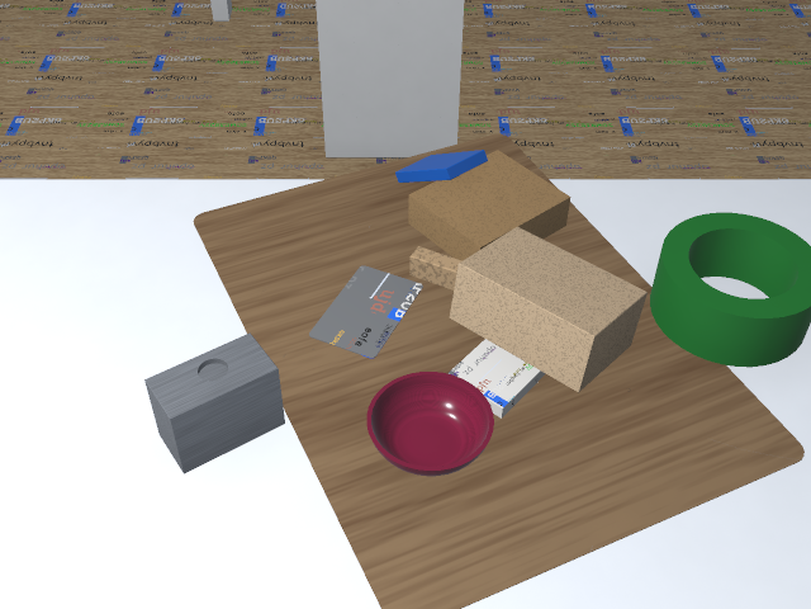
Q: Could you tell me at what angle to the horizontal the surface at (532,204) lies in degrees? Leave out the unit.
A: 0
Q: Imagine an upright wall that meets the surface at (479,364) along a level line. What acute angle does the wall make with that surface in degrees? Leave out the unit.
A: 90
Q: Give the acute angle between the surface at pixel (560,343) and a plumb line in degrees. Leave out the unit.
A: 9
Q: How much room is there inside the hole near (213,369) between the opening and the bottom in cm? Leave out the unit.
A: 0.4
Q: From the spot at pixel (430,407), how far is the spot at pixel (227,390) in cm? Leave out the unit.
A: 13.7
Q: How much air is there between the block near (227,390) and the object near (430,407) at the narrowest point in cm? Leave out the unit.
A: 5.7
